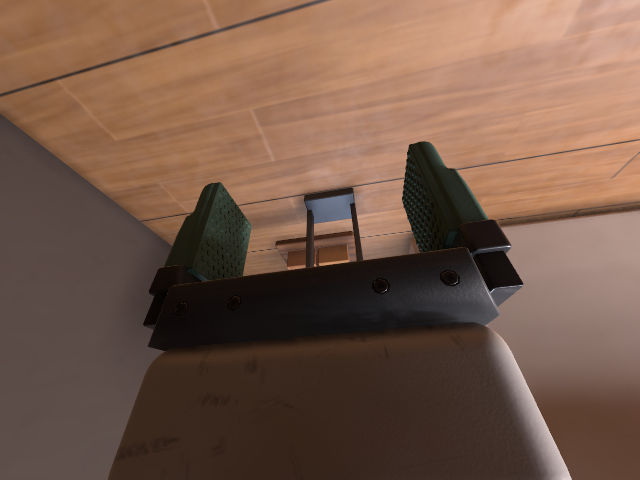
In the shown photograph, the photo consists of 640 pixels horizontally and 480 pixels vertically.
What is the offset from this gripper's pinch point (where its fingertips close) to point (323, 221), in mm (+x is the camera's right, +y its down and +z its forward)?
(14, -38, 681)

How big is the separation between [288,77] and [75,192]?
68.7 cm

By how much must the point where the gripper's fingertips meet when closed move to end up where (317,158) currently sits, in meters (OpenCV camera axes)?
(-0.005, -0.200, 0.509)

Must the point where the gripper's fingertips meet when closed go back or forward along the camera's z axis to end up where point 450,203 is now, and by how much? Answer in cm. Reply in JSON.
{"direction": "back", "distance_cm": 4.7}

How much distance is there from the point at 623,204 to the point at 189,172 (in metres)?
1.46

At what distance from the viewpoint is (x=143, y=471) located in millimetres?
49

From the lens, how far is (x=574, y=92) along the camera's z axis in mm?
510

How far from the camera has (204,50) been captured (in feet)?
1.45

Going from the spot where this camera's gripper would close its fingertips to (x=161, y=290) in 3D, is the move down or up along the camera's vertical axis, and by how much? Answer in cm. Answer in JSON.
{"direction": "down", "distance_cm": 4.6}

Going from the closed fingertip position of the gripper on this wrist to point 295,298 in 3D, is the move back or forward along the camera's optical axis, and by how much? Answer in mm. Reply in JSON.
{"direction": "back", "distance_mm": 63}

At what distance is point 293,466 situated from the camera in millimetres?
45

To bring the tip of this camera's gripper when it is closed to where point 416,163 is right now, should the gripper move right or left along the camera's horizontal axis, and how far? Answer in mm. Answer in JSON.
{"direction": "right", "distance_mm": 44}

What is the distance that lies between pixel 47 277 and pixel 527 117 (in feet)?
4.09

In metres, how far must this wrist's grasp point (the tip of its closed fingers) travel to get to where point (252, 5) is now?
0.47

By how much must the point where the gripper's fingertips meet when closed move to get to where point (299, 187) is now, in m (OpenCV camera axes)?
(-0.063, -0.138, 0.593)

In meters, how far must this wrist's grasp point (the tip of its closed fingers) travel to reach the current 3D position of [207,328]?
0.09

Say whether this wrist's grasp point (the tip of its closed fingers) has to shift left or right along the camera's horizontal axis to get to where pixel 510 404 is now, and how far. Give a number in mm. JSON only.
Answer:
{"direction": "right", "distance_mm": 38}

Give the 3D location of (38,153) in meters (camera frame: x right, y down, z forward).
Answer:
(-0.720, -0.221, 0.586)

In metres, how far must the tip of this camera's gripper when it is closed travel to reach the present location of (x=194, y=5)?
0.50

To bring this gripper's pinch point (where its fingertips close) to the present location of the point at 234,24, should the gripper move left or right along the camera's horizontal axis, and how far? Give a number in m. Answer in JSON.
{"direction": "left", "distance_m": 0.152}
